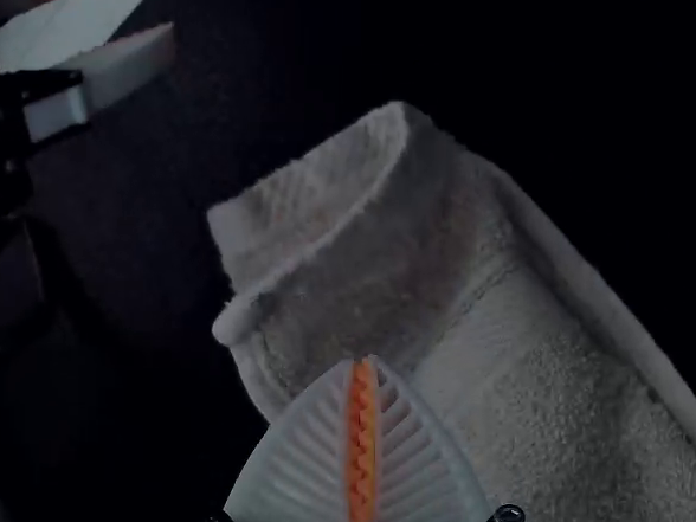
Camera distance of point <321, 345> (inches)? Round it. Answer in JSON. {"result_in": 8}
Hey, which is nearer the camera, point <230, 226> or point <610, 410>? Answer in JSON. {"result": "point <610, 410>"}
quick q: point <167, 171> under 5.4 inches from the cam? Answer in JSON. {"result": false}
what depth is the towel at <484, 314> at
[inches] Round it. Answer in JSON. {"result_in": 8}
